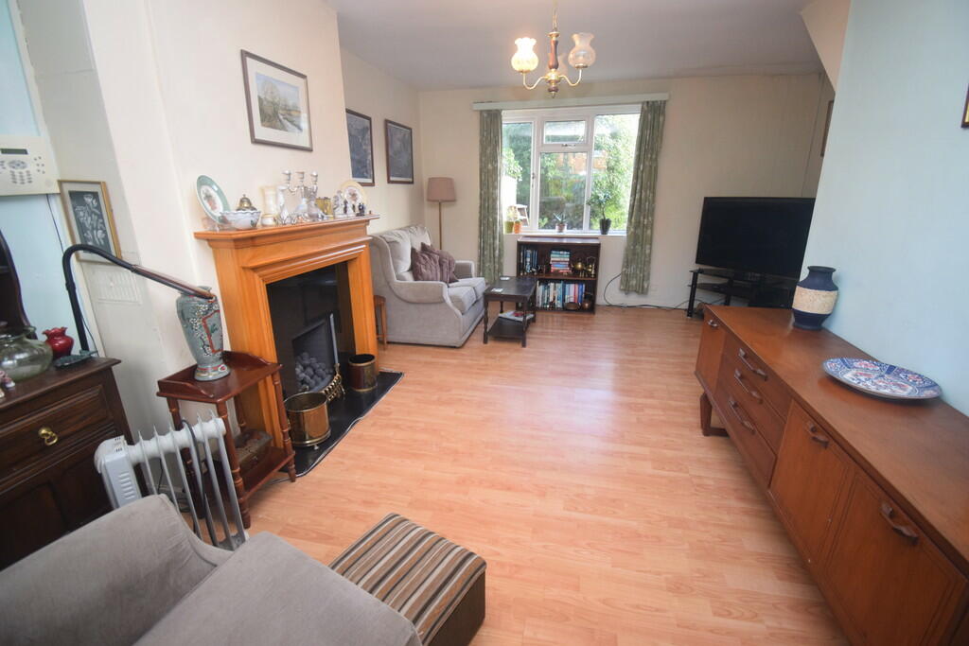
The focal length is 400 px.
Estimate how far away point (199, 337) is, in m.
1.639
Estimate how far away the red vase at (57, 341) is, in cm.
145.9
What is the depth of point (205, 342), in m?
1.639
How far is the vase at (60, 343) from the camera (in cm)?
145.9
